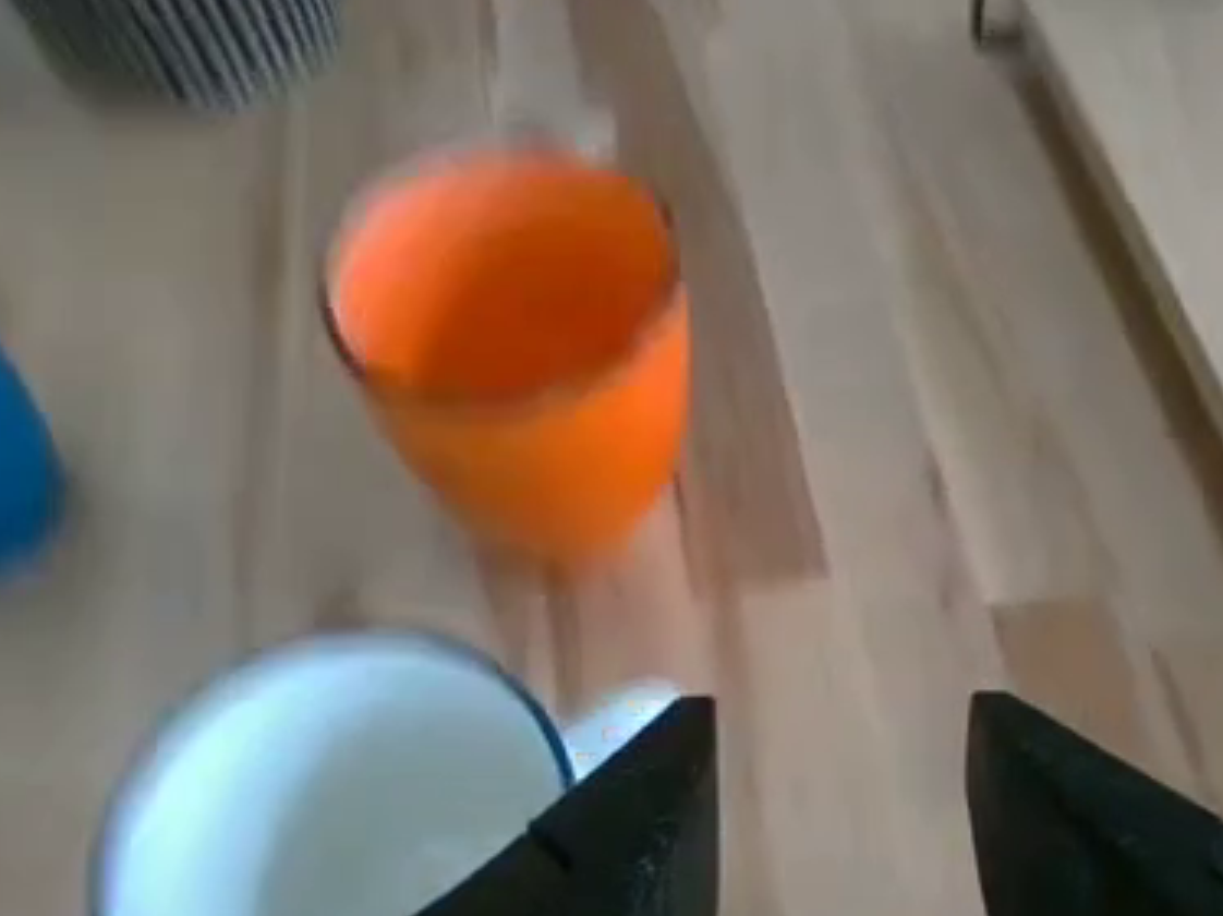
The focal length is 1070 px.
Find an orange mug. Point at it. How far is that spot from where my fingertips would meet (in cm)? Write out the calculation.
Where the fingertips would meet: pixel (857, 742), depth: about 10.9 cm
Orange mug: pixel (505, 266), depth: about 29.5 cm
Forward = object depth - fingertip depth = 29.5 - 10.9 = 18.6 cm
Right of the fingertips: about -8.0 cm
Down from the fingertips: about -10.0 cm
Distance = sqrt(forward^2 + right^2 + down^2) = sqrt(18.6^2 + (-8.0)^2 + (-10.0)^2) = 22.6 cm
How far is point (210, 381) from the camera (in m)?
0.37
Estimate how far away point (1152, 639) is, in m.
0.32
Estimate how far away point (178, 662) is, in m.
0.32
